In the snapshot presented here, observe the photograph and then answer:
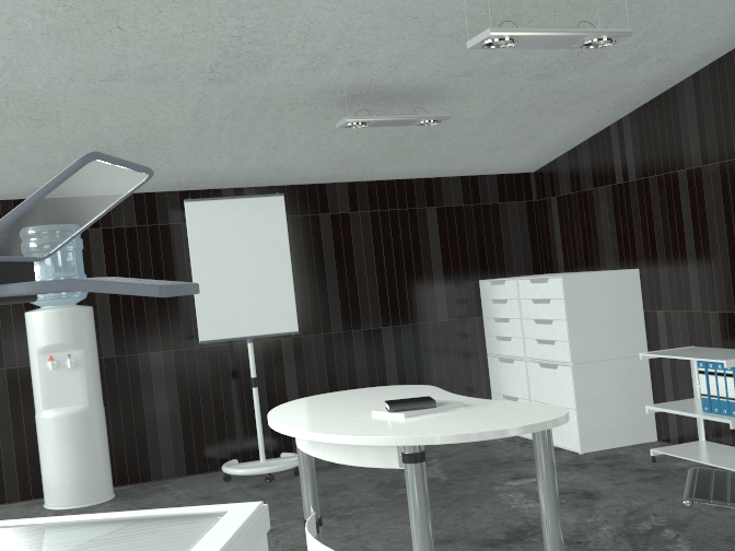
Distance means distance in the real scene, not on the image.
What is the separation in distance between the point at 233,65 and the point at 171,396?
2.89 metres

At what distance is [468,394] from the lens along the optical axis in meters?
7.46

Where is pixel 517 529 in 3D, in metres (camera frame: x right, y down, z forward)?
(0.73, 1.23, 4.67)

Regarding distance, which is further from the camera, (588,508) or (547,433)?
(588,508)

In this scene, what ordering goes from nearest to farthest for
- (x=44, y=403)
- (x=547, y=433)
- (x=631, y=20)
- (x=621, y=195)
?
(x=547, y=433), (x=631, y=20), (x=44, y=403), (x=621, y=195)

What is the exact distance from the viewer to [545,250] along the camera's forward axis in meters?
7.63

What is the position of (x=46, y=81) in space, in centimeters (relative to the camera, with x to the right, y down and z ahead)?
(-149, -90, 457)

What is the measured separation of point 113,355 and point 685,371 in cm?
378

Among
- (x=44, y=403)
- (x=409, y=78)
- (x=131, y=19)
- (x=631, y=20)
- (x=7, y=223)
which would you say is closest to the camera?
(x=7, y=223)

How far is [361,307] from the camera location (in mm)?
7203

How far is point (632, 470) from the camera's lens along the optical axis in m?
5.66

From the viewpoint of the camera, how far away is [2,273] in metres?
1.41

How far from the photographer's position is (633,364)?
638 centimetres

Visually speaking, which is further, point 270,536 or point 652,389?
point 652,389

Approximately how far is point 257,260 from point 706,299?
290cm

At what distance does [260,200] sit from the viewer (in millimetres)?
6579

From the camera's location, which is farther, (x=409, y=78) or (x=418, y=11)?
(x=409, y=78)

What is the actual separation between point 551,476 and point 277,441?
377 centimetres

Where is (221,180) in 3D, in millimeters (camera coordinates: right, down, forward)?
(-1002, -651, 6715)

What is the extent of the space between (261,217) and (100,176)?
206 inches

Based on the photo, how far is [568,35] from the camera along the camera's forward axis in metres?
3.60

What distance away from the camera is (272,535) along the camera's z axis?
502cm

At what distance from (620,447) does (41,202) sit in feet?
18.4
